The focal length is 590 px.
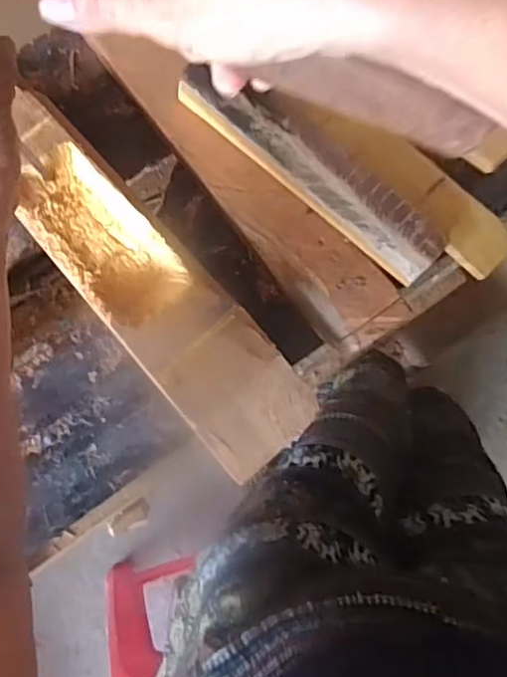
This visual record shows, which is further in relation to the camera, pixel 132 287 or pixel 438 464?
pixel 438 464

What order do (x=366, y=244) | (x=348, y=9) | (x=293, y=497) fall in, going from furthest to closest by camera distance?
(x=293, y=497)
(x=366, y=244)
(x=348, y=9)

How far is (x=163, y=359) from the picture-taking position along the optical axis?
44.2 centimetres

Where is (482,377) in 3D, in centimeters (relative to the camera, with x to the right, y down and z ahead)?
(42.6, 6.8, 124.2)

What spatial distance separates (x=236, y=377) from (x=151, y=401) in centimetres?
8.4

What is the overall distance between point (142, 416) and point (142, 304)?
94mm

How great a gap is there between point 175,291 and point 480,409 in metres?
0.943

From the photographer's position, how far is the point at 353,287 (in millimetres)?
498

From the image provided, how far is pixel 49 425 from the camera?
1.534 ft

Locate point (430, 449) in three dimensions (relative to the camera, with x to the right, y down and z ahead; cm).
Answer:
(18.6, 11.7, 70.3)

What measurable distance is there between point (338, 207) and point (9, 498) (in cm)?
31.9

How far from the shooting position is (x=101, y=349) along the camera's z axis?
489 mm

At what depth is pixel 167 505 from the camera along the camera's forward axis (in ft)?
3.681

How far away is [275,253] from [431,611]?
0.281 m

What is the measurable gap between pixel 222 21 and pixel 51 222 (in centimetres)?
33.6

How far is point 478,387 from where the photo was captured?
1240 mm

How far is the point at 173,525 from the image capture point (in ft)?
3.670

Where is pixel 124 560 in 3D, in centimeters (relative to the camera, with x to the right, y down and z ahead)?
(-24.9, 41.1, 112.2)

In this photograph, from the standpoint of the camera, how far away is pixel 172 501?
1.121m

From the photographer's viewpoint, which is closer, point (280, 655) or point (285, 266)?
point (280, 655)

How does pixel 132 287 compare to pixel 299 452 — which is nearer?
pixel 132 287

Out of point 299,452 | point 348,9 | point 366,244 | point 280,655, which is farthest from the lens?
point 299,452

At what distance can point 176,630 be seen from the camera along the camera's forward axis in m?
0.559
